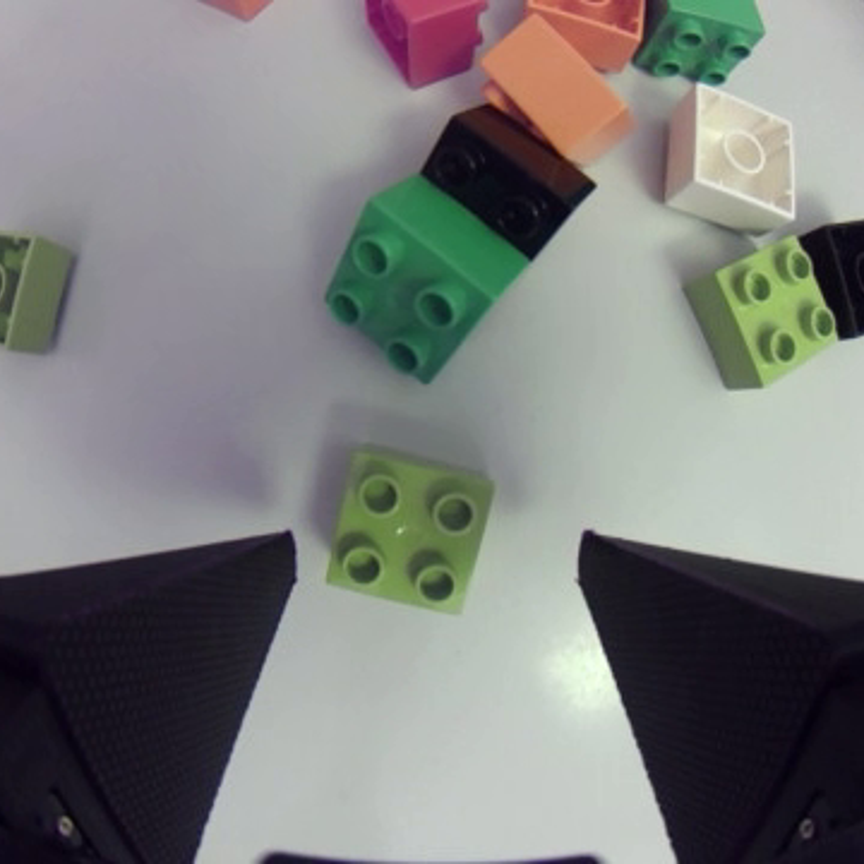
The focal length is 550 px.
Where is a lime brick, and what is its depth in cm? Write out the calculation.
Position in the image: (414, 529)
Edge pixels: (339, 512), (479, 547)
Span in pixels = sqrt((479 - 339)**2 + (547 - 512)**2) = 144 px
Physical span ~ 3.1 cm
Distance = focal length * physical span / span in pixels = 550 * 3.1 / 144 = 11.8 cm
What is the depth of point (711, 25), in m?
0.11
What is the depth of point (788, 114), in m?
0.14
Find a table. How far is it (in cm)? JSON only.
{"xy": [133, 457], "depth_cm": 13.2}
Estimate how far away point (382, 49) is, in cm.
13.4
